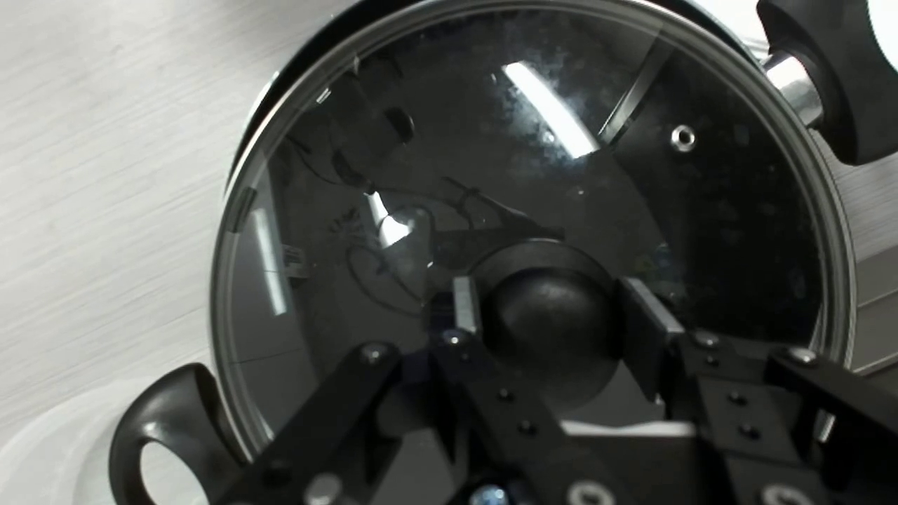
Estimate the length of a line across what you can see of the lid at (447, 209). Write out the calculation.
Physical span: about 23.2 cm
Endpoints: (218, 247), (815, 150)
Span in the image = sqrt((815 - 218)^2 + (247 - 150)^2) = 605 px
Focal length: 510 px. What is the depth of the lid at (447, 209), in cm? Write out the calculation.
Distance = focal length * physical span / span in the image = 510 * 23.2 / 605 = 19.6 cm
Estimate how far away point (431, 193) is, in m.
0.199
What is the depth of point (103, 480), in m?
0.331
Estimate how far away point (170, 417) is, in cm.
21.8
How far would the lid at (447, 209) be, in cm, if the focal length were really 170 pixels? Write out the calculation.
Distance = focal length * physical span / span in the image = 170 * 23.2 / 605 = 6.5 cm
